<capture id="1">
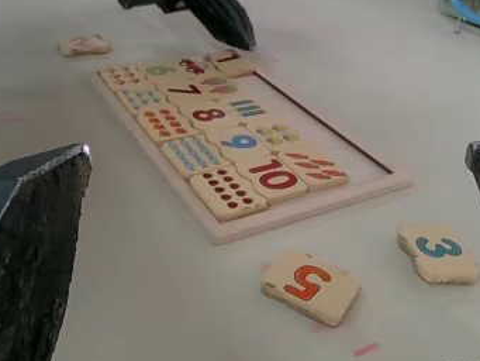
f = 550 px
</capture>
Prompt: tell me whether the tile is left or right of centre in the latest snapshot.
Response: right

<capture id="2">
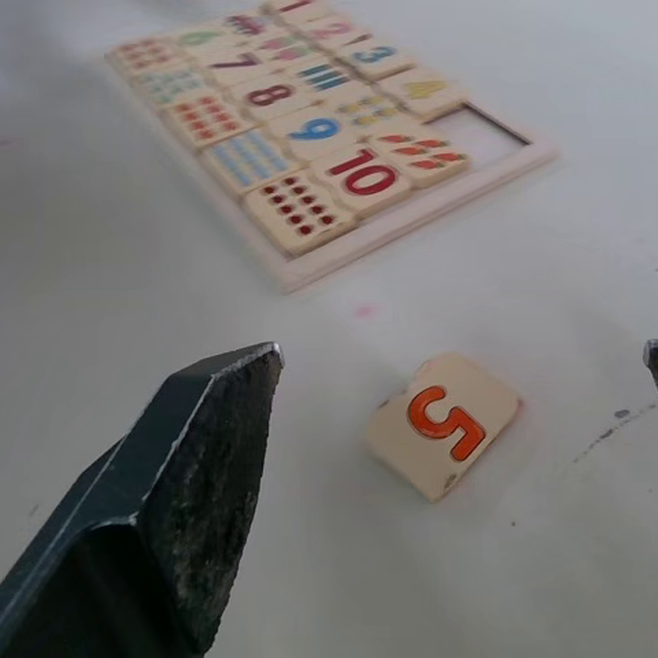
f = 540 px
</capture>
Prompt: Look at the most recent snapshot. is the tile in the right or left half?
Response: right

